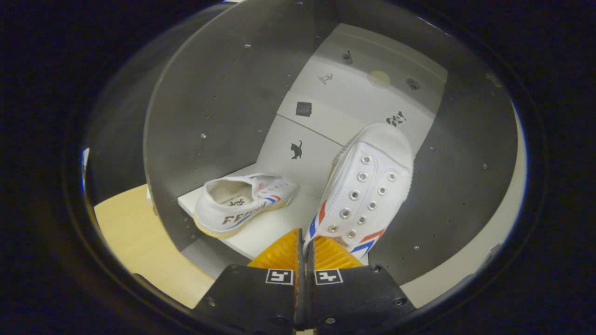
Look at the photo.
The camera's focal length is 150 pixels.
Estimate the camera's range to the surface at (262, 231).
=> 19.1 centimetres
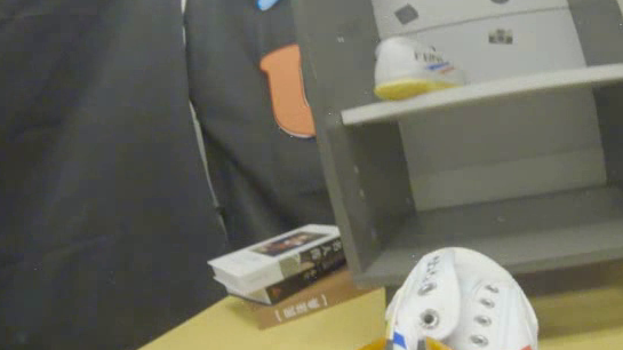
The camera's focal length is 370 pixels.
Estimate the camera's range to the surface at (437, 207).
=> 61.9 centimetres
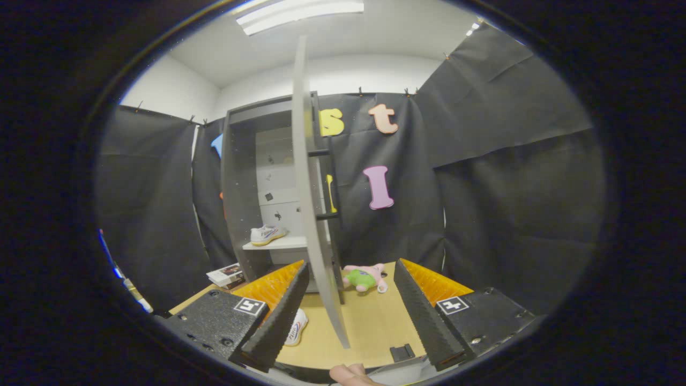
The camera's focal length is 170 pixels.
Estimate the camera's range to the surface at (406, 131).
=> 91.0 centimetres
